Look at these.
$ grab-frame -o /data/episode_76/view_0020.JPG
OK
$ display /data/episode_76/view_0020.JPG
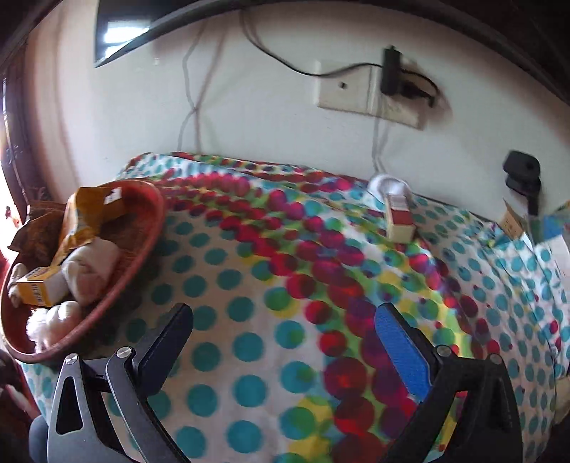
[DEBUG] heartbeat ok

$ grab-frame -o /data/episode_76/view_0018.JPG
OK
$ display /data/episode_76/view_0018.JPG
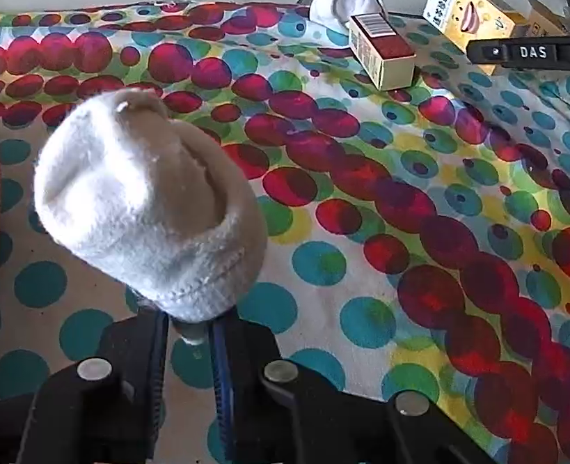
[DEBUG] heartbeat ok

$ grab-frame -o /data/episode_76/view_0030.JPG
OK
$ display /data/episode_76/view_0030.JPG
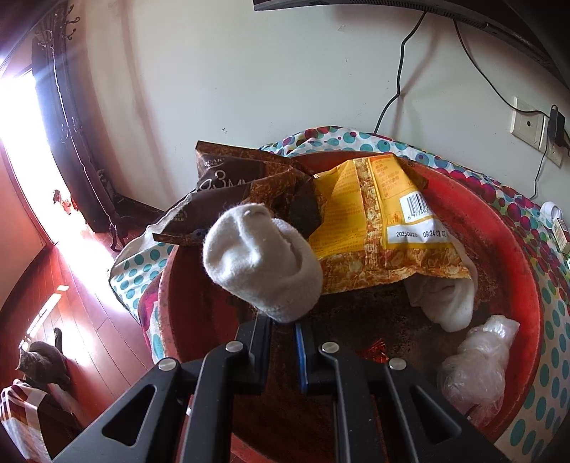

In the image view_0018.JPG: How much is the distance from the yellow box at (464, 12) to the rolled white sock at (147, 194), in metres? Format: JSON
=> {"value_m": 0.318}
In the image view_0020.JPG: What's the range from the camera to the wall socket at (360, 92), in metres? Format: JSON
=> {"value_m": 0.271}
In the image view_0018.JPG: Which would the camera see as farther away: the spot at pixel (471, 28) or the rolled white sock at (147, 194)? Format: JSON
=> {"value": "spot at pixel (471, 28)"}
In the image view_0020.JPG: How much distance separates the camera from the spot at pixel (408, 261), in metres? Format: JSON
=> {"value_m": 0.218}
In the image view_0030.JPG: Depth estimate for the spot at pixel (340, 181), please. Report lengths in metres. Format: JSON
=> {"value_m": 0.177}
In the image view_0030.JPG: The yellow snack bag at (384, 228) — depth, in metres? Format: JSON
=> {"value_m": 0.131}
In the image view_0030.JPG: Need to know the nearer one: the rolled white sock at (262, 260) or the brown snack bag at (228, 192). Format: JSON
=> {"value": "rolled white sock"}
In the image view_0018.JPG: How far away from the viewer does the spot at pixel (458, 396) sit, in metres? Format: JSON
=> {"value_m": 0.160}
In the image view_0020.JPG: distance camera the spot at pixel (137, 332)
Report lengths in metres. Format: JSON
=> {"value_m": 0.149}
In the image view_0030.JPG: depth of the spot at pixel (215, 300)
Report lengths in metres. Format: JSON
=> {"value_m": 0.165}
